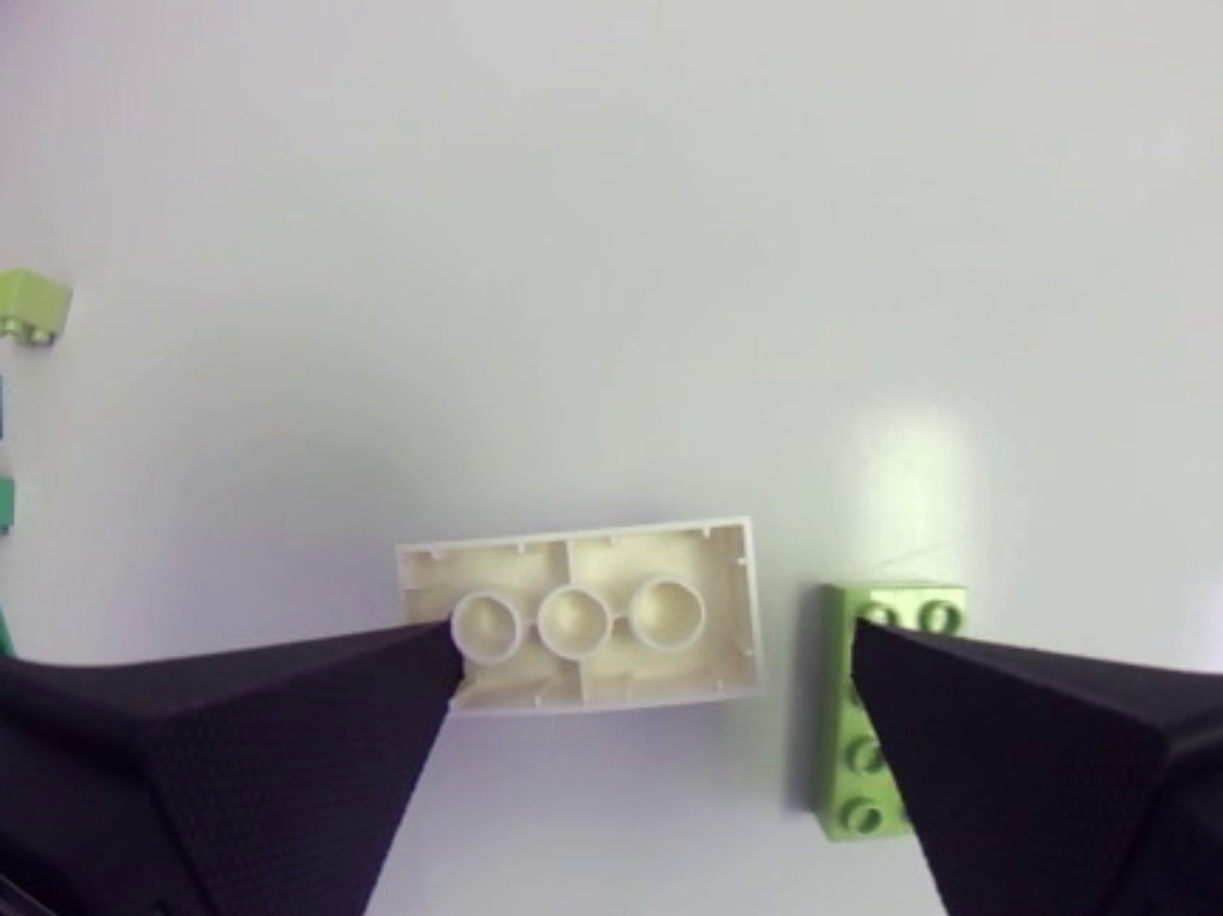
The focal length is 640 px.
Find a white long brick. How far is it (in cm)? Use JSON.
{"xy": [584, 618], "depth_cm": 11.1}
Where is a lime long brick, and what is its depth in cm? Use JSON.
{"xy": [852, 782], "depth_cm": 13.2}
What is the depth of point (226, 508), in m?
0.157
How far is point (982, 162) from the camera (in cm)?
16.8
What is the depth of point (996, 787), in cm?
6.6
